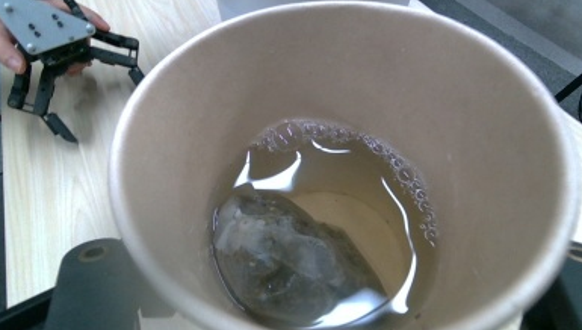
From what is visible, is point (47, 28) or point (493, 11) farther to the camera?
point (493, 11)

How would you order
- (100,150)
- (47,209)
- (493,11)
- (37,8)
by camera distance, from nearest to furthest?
(37,8)
(47,209)
(100,150)
(493,11)

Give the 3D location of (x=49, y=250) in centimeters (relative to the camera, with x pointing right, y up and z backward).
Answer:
(-23.0, -8.1, -30.4)

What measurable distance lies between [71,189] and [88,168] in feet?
0.090

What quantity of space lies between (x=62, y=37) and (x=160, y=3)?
266 mm

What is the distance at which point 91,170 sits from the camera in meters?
0.351

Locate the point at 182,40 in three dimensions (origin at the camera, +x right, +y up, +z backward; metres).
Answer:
(-0.159, 0.182, -0.473)

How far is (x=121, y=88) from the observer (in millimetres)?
418

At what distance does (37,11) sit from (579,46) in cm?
200.0

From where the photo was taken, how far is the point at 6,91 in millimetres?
422

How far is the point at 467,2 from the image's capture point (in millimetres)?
1697

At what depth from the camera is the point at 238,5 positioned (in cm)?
27.3

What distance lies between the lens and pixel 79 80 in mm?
426

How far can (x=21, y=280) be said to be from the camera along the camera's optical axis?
0.949ft

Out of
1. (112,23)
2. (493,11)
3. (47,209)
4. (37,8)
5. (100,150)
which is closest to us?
(37,8)

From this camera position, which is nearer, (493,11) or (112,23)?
(112,23)

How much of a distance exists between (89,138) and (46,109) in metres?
0.051

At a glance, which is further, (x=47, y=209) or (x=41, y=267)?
(x=47, y=209)

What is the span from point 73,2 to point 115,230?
0.231 meters

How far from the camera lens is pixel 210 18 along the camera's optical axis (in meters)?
0.500

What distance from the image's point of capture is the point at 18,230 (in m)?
0.315

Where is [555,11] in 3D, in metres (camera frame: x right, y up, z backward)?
(1.306, 0.759, -1.646)

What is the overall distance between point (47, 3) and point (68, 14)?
0.018m
